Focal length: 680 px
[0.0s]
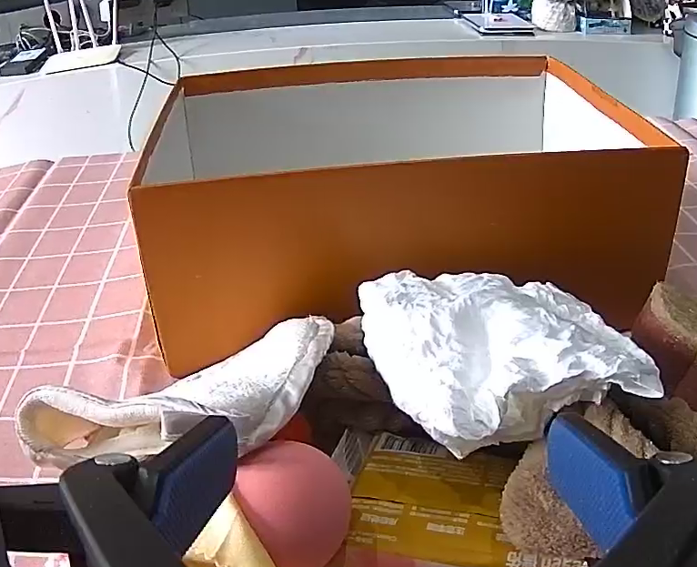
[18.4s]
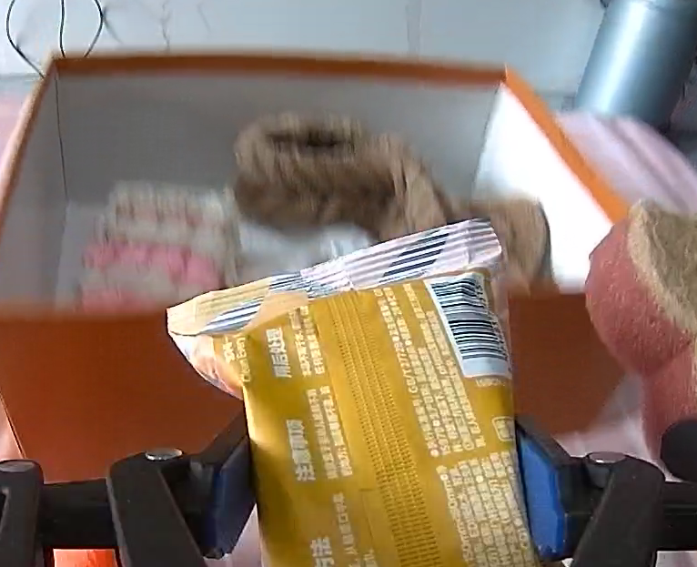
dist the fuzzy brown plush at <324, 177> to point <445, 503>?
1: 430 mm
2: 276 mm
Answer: 2
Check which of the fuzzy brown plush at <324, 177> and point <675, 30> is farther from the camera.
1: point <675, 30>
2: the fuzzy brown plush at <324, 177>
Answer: 1
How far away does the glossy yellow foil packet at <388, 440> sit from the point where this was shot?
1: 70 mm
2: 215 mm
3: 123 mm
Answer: 3
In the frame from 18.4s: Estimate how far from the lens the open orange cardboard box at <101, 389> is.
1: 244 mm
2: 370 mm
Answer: 1
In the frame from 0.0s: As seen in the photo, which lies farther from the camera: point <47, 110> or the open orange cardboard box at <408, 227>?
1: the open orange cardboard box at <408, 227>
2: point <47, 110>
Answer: 2
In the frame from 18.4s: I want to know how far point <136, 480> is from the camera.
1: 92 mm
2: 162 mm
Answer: 1
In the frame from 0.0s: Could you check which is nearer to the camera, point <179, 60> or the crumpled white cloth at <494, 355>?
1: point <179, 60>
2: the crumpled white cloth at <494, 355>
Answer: 2
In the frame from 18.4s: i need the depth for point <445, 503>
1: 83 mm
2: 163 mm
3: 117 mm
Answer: 3
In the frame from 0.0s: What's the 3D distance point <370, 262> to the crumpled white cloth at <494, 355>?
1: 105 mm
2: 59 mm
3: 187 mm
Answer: 1
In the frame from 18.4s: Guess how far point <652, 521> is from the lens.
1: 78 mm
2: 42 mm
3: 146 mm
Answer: 1
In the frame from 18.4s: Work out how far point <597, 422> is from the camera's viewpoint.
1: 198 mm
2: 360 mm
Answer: 2
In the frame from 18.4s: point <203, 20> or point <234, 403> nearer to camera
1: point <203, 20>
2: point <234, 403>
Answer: 2
